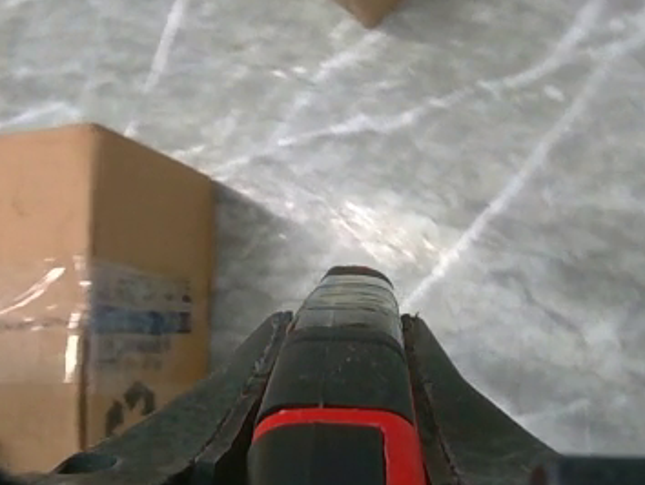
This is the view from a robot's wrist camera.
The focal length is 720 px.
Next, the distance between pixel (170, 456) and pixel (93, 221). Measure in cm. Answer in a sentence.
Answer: The distance from pixel (170, 456) to pixel (93, 221) is 20.0 centimeters.
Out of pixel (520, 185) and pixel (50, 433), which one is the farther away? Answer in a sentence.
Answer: Depth comparison of pixel (520, 185) and pixel (50, 433): the farther is pixel (520, 185).
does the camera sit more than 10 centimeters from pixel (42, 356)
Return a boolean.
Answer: True
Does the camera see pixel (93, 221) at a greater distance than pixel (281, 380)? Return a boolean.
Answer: True
